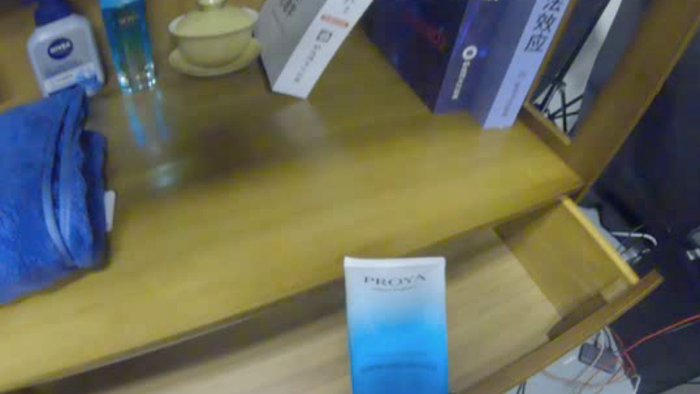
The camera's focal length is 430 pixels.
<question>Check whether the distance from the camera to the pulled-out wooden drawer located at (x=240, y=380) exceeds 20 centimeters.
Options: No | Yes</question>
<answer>Yes</answer>
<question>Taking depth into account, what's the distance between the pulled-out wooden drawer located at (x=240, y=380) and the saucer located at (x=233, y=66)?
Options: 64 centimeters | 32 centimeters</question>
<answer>32 centimeters</answer>
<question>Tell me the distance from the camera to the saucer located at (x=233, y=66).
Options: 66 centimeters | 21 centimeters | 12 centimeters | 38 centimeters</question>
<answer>38 centimeters</answer>
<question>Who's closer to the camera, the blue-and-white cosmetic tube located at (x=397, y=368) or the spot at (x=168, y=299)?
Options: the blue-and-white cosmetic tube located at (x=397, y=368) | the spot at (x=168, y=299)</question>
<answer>the blue-and-white cosmetic tube located at (x=397, y=368)</answer>
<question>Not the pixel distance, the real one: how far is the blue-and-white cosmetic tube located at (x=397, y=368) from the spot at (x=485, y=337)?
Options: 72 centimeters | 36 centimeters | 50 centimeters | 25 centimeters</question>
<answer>25 centimeters</answer>
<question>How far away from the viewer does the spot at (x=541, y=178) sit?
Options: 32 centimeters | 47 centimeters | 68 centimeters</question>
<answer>32 centimeters</answer>
